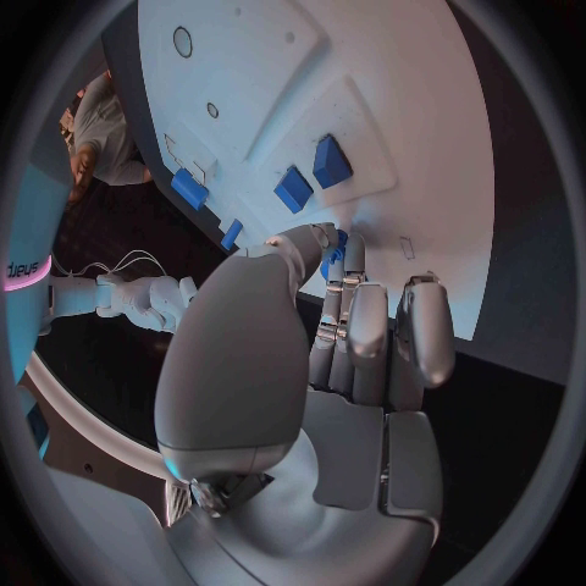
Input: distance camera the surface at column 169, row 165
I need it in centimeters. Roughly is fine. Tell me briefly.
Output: The surface at column 169, row 165 sits 23 cm from the camera.
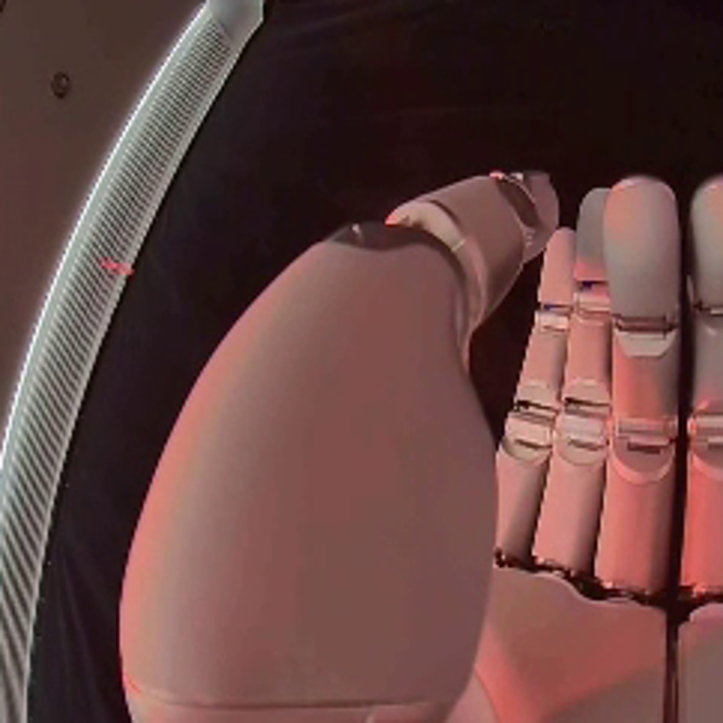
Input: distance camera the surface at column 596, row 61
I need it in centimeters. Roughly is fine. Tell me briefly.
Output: The surface at column 596, row 61 sits 64 cm from the camera.
